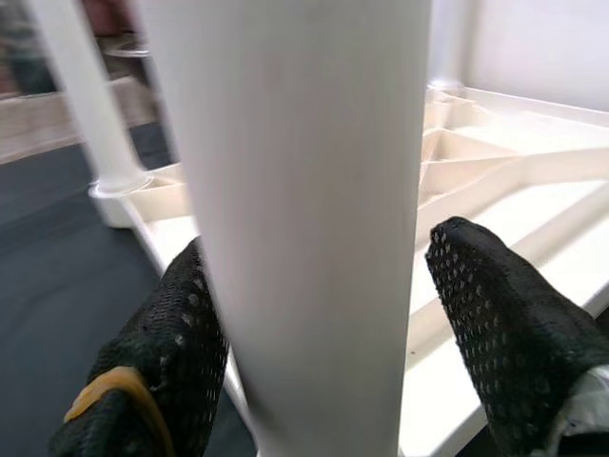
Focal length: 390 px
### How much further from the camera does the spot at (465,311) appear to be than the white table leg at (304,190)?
2.5 centimetres.

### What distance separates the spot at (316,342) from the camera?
6.4 centimetres.

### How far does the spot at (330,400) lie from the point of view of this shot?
7.2 centimetres.

